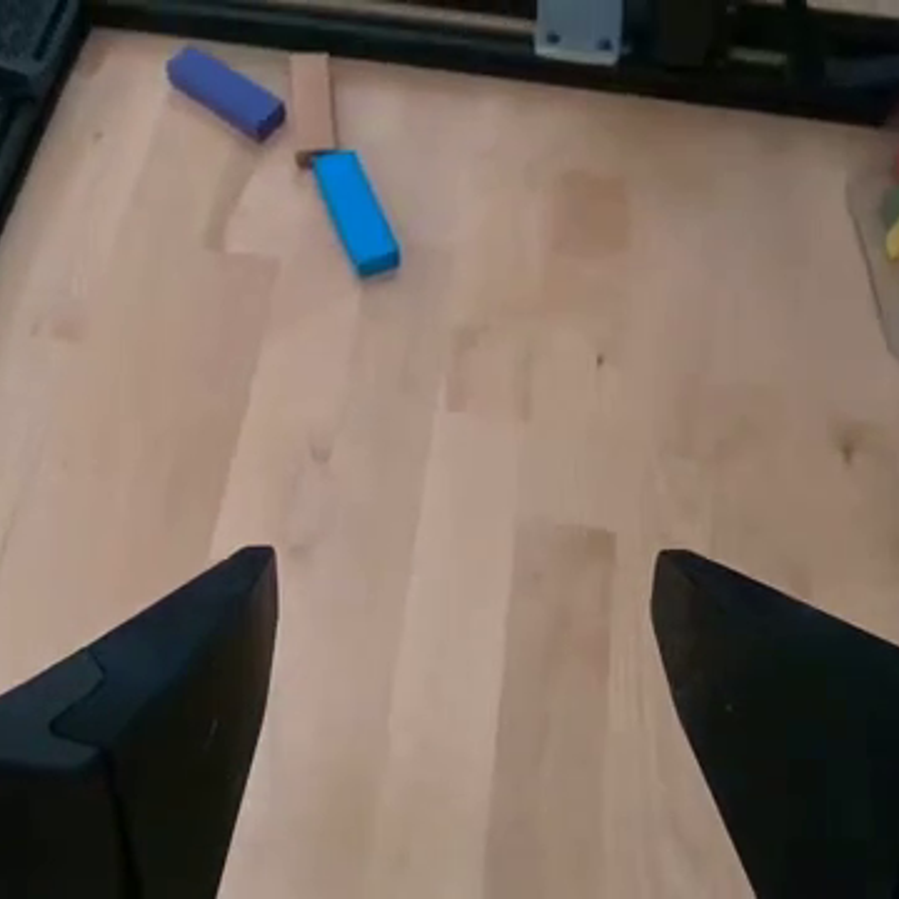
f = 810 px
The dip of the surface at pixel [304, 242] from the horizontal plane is 0°.
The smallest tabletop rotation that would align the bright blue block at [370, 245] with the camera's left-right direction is 67°.
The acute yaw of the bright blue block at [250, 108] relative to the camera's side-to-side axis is 38°.
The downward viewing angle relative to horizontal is 66°.
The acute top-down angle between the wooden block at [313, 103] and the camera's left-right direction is 82°.
